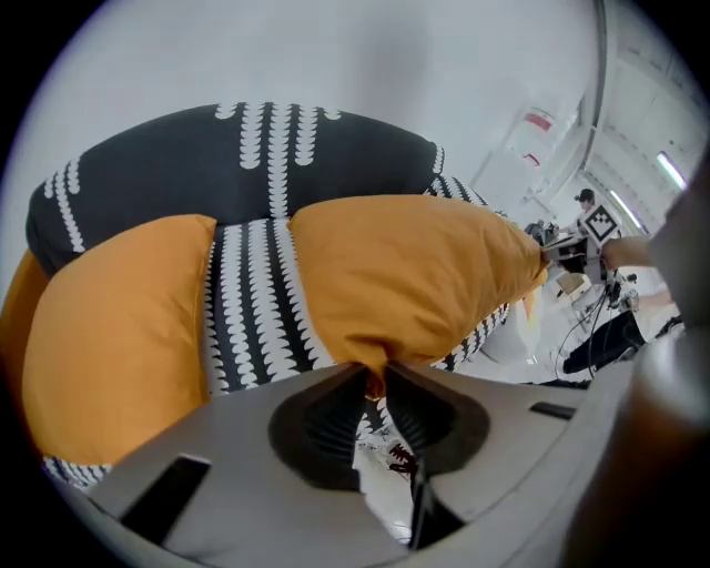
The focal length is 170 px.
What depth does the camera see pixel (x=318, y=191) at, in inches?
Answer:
Approximately 17.0 inches.
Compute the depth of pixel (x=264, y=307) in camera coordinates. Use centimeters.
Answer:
26.1 centimeters.
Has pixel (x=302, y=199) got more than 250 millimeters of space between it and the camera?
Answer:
Yes.
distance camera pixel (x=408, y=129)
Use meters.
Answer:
0.470 meters, roughly.
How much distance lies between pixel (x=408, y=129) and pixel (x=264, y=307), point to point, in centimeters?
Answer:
Around 71.4 centimeters, point to point.
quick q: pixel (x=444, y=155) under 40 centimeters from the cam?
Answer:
No.
